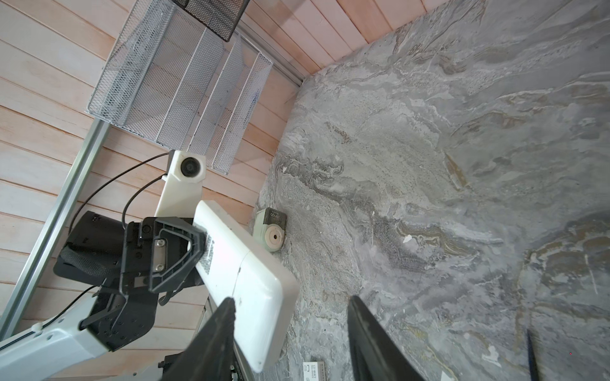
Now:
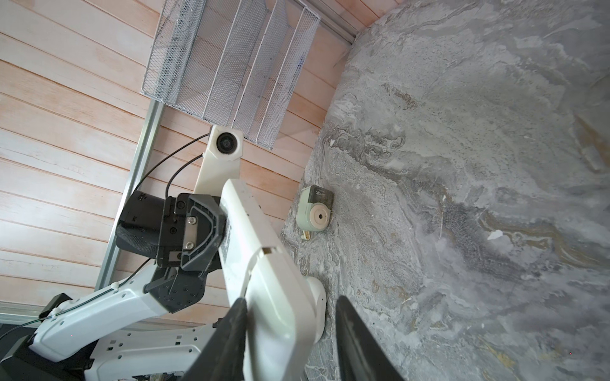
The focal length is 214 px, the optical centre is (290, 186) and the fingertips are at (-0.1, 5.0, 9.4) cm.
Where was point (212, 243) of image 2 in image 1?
[192, 260]
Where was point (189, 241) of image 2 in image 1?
[159, 263]
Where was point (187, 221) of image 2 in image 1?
[156, 244]
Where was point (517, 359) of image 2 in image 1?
[426, 331]
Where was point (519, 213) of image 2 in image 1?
[420, 221]
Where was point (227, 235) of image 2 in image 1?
[208, 249]
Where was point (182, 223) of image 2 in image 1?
[149, 247]
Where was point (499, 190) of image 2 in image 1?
[408, 205]
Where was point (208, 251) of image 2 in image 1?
[185, 268]
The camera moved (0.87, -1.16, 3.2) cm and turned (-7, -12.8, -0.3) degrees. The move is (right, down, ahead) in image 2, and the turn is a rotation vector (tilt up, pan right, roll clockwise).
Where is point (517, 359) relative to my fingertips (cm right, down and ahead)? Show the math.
Match in image 1: (426, 331)
Lens distortion: small
Without the rotation = (426, 331) rotated by (7, 12.8, 0.3) degrees = (489, 319)
Shift in y = 319 - 359 = -40 px
Pixels from centre = 319 - 186 = 133 px
Depth = (focal length * move down - pixels from centre * move ahead) / shift = (214 * (-1.16) - 133 * 3.2) / (-40) = (-248.24 - 425.6) / (-40) = -673.84 / (-40) = 16.8 cm
Right of the camera ≈ 18.0 cm
Down from the camera ≈ 12.7 cm
Offset = (right, down, depth) - fingertips = (18.0, 12.7, 16.8) - (-0.1, 5.0, 9.4) = (18.1, 7.7, 7.4) cm
Between the fingers? no
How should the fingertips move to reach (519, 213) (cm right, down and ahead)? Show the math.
Match in image 1: (420, 221)
Lens distortion: small
Without the rotation = (420, 221) rotated by (7, 12.8, 0.3) degrees = (494, 199)
Shift in x = 494 - 519 = -25 px
Pixels from centre = 494 - 290 = 204 px
Depth = (focal length * move right - pixels from centre * move ahead) / shift = (214 * 0.87 - 204 * 3.2) / (-25) = (186.18 - 652.8) / (-25) = -466.62 / (-25) = 18.7 cm
Right of the camera ≈ 20.2 cm
Down from the camera ≈ 2.2 cm
Offset = (right, down, depth) - fingertips = (20.2, 2.2, 18.7) - (-0.1, 5.0, 9.4) = (20.3, -2.8, 9.3) cm
Between the fingers? no
